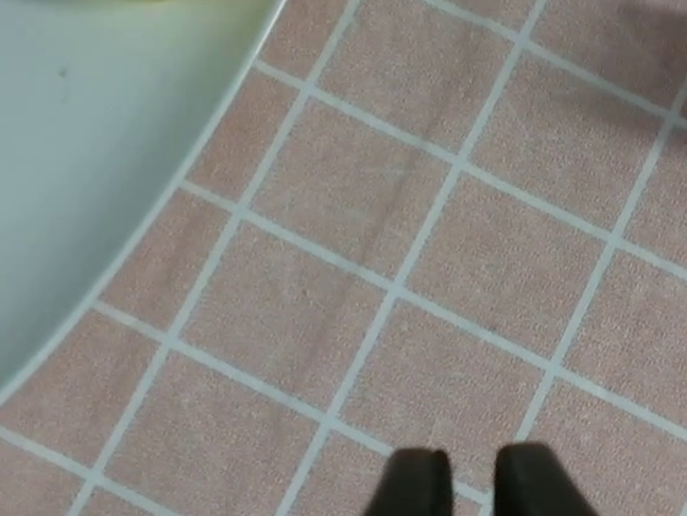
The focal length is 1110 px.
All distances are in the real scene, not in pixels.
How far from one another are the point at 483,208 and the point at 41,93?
12.8cm

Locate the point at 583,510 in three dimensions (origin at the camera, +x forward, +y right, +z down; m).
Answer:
(0.099, 0.021, 0.023)

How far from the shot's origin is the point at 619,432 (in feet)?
0.991

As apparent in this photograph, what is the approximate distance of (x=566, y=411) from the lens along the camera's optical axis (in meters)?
0.304

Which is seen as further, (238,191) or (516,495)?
(238,191)

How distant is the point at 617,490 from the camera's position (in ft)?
0.983

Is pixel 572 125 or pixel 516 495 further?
pixel 572 125

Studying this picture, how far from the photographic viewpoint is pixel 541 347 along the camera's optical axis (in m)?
0.307

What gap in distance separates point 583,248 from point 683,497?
0.073 m

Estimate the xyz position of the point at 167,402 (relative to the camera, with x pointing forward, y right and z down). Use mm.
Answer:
(309, -48, 40)

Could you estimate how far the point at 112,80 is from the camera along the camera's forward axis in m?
0.318

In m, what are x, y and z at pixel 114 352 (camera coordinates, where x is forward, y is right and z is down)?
(0.312, -0.063, 0.026)

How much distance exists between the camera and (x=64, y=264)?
0.310 meters

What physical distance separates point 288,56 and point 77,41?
0.059 meters

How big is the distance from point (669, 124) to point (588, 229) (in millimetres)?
40

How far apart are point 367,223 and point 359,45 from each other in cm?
5.3

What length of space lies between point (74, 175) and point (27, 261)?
0.027 meters

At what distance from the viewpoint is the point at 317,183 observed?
31.7 centimetres

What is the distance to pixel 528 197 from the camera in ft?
1.029

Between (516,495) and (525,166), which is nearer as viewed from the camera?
(516,495)

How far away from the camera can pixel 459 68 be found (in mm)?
320
